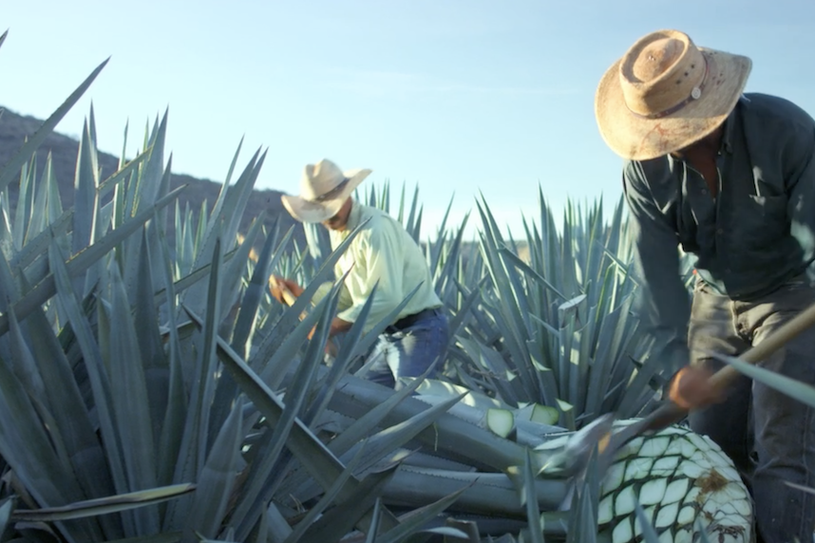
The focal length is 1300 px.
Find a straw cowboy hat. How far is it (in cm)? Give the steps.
Position in the image: (667, 94)
Edge pixels: (598, 126), (747, 58)
Apparent size = √((747 - 598)² + (126 - 58)²) = 164 px
Real size ≈ 36.0 cm
Depth = focal length × real size / apparent size = 1300 × 36.0 / 164 = 285.4 cm
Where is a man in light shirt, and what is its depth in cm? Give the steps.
Position in the image: (372, 272)
Edge pixels: (312, 166), (426, 373)
Apparent size = √((426 - 312)² + (373 - 166)²) = 236 px
Real size ≈ 83.5 cm
Depth = focal length × real size / apparent size = 1300 × 83.5 / 236 = 460.0 cm
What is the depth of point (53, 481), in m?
1.97
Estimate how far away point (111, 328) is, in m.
1.96
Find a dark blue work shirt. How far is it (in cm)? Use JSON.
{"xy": [741, 218], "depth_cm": 303.6}
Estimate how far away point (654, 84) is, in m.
2.82
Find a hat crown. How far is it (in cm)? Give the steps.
Position in the image: (661, 73)
Edge pixels: (626, 106), (694, 44)
Apparent size = √((694 - 626)² + (106 - 44)²) = 92 px
Real size ≈ 20.5 cm
Depth = focal length × real size / apparent size = 1300 × 20.5 / 92 = 289.7 cm
